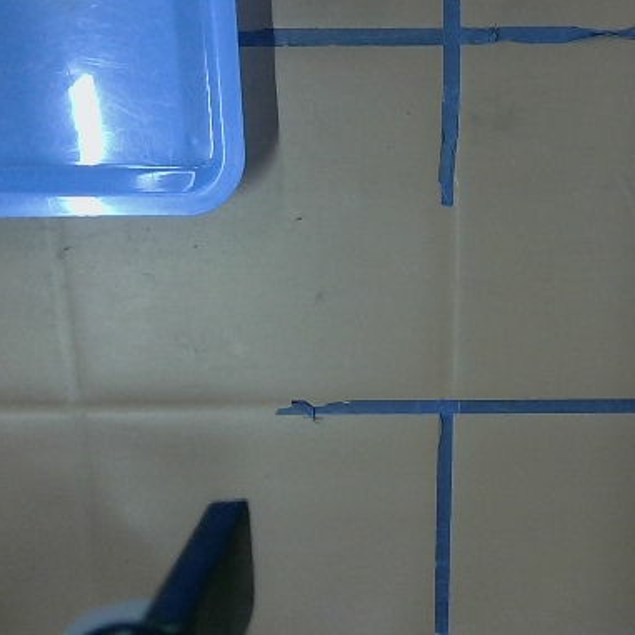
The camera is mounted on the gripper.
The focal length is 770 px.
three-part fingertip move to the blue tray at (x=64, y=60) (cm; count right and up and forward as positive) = [-22.5, 13.3, 30.7]
